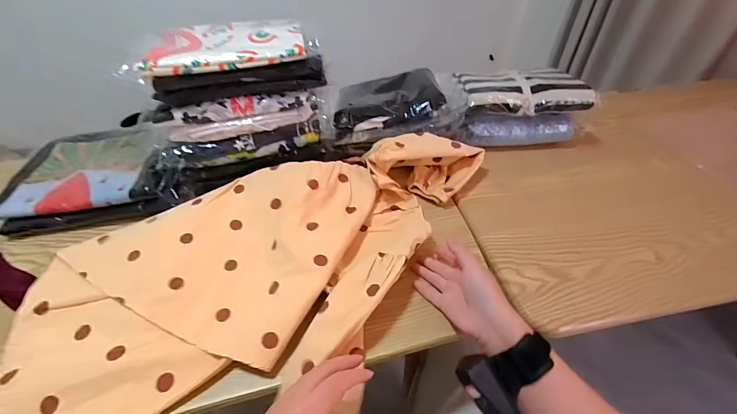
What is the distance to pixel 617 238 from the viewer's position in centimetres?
48.3

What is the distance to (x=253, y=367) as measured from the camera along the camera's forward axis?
36.0 centimetres

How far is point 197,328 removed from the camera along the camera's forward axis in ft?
1.32

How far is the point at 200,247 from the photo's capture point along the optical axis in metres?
0.47

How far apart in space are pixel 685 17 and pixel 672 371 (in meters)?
1.23

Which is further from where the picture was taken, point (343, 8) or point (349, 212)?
point (343, 8)

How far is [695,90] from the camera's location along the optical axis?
2.276 feet

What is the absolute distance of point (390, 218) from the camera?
530 millimetres

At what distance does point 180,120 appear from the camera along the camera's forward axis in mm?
490

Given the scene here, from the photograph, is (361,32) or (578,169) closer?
(578,169)

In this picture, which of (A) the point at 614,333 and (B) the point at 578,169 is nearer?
(B) the point at 578,169

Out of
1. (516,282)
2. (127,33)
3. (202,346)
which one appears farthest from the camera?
(127,33)

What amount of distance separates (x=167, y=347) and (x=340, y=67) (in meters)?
1.32

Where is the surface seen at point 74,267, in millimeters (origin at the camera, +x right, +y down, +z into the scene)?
(-420, 86, 461)

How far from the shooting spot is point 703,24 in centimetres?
104.0

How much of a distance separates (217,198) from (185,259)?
4.54 inches

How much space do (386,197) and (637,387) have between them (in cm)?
137.9

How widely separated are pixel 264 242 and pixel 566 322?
0.42 meters

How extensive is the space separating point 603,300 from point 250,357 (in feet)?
1.51

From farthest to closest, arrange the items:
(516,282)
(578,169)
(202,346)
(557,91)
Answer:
(578,169)
(557,91)
(516,282)
(202,346)

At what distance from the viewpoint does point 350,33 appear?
1.37 metres

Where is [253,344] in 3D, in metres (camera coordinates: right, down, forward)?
(-0.136, 0.163, 0.382)

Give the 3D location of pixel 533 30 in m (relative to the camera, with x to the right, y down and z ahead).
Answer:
(0.894, -0.959, 1.748)
